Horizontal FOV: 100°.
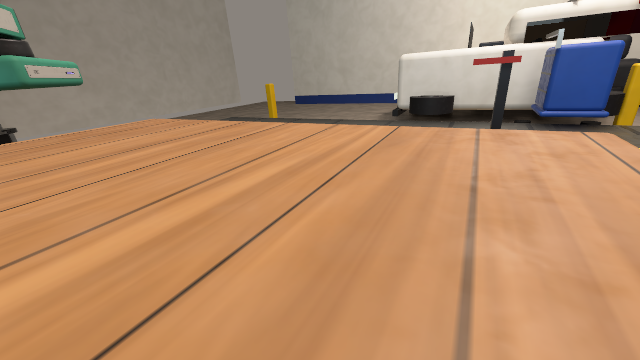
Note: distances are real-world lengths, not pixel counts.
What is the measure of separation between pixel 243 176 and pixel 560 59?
367.4 centimetres

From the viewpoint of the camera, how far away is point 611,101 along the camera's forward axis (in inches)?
119.62

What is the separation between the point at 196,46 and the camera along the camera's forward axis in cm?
900.9

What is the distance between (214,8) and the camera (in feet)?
30.897

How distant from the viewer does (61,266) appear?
0.472 feet

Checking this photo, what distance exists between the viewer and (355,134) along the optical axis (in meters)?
0.399

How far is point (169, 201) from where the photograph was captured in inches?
8.45

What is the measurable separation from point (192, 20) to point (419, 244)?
10935 millimetres

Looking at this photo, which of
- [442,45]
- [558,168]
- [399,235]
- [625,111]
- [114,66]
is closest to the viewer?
[399,235]

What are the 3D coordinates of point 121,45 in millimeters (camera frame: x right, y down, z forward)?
(-5270, -3571, 7148)

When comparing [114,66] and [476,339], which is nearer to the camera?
[476,339]

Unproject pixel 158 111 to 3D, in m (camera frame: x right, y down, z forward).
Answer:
(-4.916, -2.085, 8.197)

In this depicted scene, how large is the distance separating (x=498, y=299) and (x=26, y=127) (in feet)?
28.440

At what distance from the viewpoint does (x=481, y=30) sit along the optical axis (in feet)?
19.260

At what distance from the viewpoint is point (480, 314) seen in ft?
0.328

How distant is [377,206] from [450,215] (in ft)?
0.148

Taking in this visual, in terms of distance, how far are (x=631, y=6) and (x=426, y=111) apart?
2297mm

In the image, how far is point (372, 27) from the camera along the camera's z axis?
6.902 meters

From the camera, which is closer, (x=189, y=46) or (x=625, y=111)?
(x=625, y=111)

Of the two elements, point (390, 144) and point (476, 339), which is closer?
point (476, 339)

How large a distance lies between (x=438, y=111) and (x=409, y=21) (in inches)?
149.60

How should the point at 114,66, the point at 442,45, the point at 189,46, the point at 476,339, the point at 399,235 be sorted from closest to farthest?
the point at 476,339, the point at 399,235, the point at 442,45, the point at 114,66, the point at 189,46

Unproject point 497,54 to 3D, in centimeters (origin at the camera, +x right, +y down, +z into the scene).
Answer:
(237.6, -168.0, 360.4)
